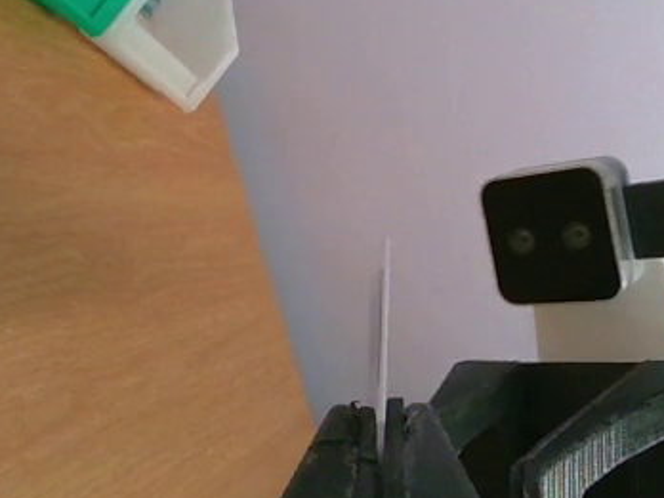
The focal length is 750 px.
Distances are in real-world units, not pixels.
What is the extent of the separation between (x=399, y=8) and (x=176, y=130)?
258 millimetres

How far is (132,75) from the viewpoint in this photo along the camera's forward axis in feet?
2.016

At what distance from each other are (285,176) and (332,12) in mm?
177

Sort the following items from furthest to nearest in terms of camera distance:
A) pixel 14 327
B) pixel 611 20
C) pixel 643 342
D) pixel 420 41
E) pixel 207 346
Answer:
1. pixel 420 41
2. pixel 611 20
3. pixel 207 346
4. pixel 14 327
5. pixel 643 342

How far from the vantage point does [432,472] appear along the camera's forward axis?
0.247ft

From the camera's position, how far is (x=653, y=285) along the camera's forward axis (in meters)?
0.215

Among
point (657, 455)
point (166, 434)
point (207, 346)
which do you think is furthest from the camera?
point (207, 346)

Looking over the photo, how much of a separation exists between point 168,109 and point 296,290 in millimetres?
228

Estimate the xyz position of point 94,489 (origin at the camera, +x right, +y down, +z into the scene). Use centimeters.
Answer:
(-13.3, 13.4, 44.1)

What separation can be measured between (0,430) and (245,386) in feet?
0.876

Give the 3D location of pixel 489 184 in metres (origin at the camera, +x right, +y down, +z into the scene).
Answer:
(0.050, -0.021, 0.234)

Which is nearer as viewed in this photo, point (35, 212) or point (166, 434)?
point (35, 212)

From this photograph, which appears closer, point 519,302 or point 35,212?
point 519,302

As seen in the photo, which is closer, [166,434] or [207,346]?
[166,434]

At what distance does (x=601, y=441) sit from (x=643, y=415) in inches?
0.65

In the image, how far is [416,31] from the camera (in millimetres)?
730

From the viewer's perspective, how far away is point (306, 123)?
2.514 feet

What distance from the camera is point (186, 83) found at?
0.611m

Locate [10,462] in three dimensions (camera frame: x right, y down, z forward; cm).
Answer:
(-16.0, 10.6, 39.2)

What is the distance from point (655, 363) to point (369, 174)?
0.572m

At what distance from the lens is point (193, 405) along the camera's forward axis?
55.8 cm

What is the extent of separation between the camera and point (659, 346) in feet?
0.709

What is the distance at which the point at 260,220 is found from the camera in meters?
0.781
